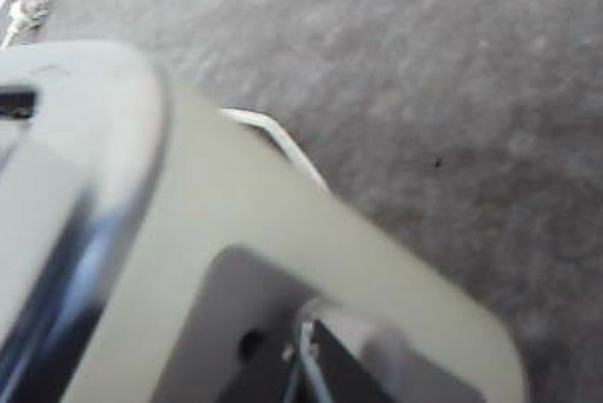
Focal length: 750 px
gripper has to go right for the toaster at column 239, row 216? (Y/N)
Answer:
N.
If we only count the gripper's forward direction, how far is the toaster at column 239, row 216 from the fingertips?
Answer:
About 42mm.
